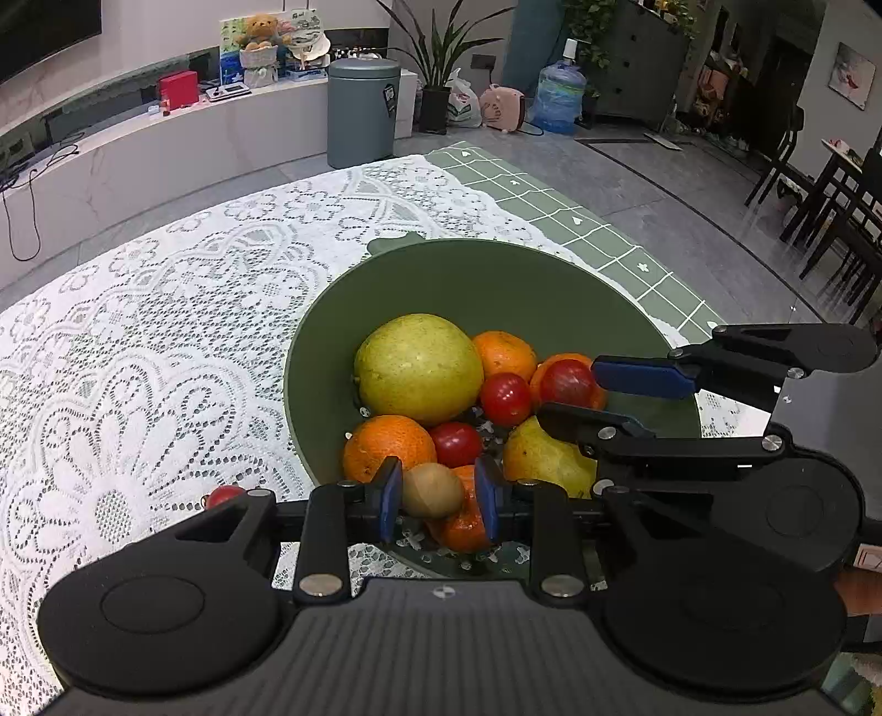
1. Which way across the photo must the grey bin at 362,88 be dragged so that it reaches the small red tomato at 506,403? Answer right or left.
Right.
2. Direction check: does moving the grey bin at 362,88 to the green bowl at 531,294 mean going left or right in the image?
Right.
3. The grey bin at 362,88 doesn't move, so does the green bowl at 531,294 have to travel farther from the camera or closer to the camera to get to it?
Farther.
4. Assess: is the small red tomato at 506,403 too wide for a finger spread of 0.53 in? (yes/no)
Yes.
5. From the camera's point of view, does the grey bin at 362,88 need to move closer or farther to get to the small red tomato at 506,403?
Closer.
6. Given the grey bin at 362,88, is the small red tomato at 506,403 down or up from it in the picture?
Down.
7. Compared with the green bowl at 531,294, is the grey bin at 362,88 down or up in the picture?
Up.
